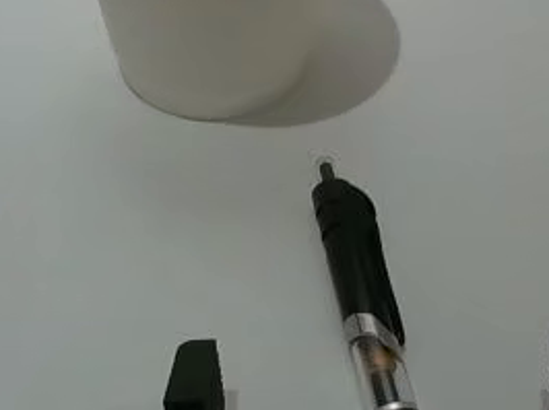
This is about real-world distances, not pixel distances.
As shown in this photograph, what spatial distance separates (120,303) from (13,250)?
3.6cm

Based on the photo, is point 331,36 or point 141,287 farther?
point 331,36

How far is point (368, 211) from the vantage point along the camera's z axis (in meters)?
0.233

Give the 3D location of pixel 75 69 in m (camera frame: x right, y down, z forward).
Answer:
(-0.067, -0.046, 0.279)

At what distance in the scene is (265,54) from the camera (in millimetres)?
244

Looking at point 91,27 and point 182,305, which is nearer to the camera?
point 182,305

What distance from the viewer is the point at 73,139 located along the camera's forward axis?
0.859ft

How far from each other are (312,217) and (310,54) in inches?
2.75

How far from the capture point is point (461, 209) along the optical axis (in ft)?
0.806

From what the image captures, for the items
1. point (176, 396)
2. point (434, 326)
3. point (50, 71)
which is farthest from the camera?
point (50, 71)

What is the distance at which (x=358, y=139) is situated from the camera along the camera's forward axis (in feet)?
0.858

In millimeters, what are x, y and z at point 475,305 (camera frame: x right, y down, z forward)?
(56, 28, 225)

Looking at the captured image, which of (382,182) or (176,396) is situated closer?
(176,396)

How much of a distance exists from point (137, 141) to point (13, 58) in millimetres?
59

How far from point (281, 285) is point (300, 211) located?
0.026 m

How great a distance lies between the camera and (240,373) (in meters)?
0.213

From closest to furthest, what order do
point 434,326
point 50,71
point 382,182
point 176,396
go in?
point 176,396 → point 434,326 → point 382,182 → point 50,71

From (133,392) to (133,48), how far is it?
0.102 metres

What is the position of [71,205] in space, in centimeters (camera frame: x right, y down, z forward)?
(-5.9, -0.1, 24.6)

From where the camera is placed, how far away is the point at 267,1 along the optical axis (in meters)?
0.224

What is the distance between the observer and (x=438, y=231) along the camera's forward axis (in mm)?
240

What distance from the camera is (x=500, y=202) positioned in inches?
9.71

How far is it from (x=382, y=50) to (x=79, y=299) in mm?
135
